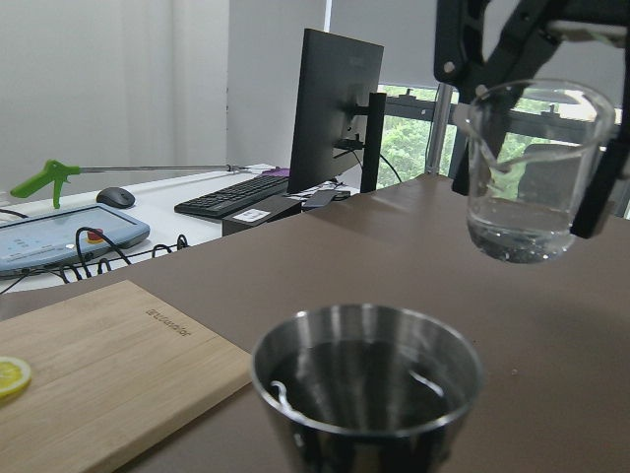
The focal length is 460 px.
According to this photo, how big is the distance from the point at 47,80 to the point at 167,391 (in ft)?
7.813

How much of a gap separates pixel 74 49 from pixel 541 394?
259.7 centimetres

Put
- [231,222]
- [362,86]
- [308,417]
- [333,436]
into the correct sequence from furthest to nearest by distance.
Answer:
[362,86] > [231,222] > [308,417] > [333,436]

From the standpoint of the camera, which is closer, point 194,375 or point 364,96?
point 194,375

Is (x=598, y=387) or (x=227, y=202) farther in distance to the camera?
(x=227, y=202)

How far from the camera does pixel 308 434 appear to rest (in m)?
0.080

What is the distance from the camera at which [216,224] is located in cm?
111.7

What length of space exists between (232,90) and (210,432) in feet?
7.125

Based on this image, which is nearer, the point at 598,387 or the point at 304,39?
the point at 598,387

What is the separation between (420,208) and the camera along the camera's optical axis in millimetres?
1042

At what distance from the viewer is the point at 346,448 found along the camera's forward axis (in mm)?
78

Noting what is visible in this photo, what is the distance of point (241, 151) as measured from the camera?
2.492 m

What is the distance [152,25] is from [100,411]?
242.0cm

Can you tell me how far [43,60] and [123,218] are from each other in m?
1.689

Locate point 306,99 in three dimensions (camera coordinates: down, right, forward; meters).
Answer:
(-0.271, -0.018, 0.887)

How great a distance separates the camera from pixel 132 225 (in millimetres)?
989

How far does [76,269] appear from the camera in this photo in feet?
2.633

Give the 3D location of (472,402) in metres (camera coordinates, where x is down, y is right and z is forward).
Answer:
(0.031, 0.030, 0.087)

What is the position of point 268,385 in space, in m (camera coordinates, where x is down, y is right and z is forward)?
(0.030, -0.010, 0.095)

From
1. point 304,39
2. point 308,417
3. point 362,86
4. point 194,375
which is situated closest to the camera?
point 308,417

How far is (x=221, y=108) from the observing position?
2.342 metres

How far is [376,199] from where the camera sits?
1.073m

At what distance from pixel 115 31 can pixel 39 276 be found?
6.969 ft
